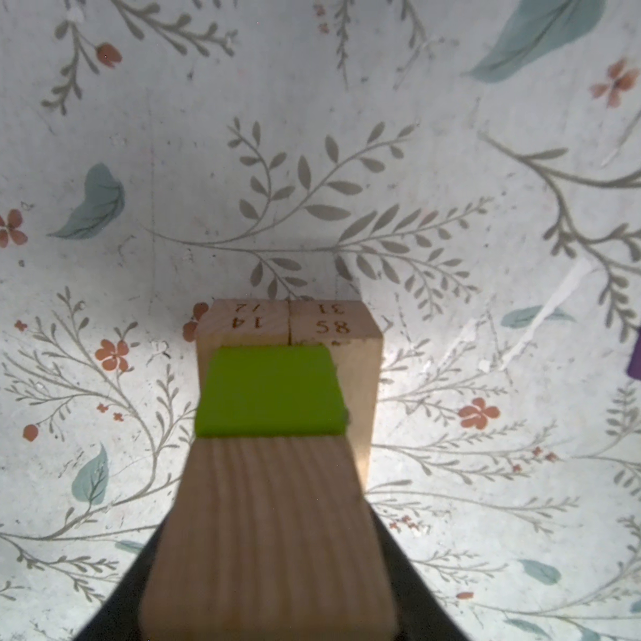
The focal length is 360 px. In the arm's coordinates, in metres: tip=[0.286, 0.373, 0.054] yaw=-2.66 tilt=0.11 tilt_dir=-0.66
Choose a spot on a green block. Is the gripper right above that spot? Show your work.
Green block: pixel (266, 388)
Going straight down, the gripper lands at: (274, 410)
Offset right in the image ~ 0.000 m
Offset up in the image ~ 0.039 m
Image right, in the arm's axes = (cos(yaw), sin(yaw)) = (cos(-2.66), sin(-2.66)) = (-0.886, -0.463)
Image up, in the arm's axes = (-sin(yaw), cos(yaw)) = (0.463, -0.886)
Move = offset right * image right + offset up * image up = 0.000 * (-0.886, -0.463) + 0.039 * (0.463, -0.886) = (0.018, -0.035) m
New position = tip + move = (0.286, 0.373) + (0.018, -0.035) = (0.304, 0.338) m
Length of the move = sqrt(0.018**2 + (-0.035)**2) = 0.039 m
Lined up (within 0.02 m)? 0.039 >= 0.02, so no
